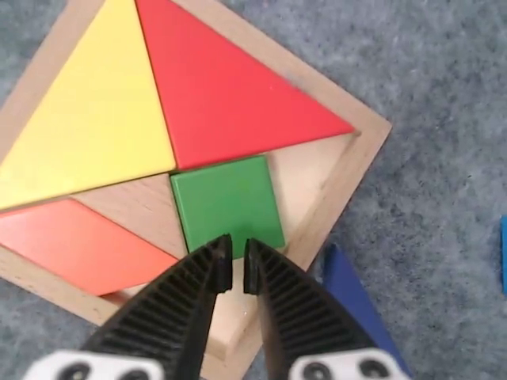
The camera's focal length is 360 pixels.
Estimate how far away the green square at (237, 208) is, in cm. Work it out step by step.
True size ≈ 3.5 cm
Opposite edges: (181, 221), (275, 200)
Size in the image = √((275 − 181)² + (221 − 200)²) = 96 px
Depth = focal length × true size / size in the image = 360 × 3.5 / 96 = 13.1 cm
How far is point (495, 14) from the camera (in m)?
0.153
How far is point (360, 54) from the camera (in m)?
0.147
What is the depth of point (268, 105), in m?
0.131
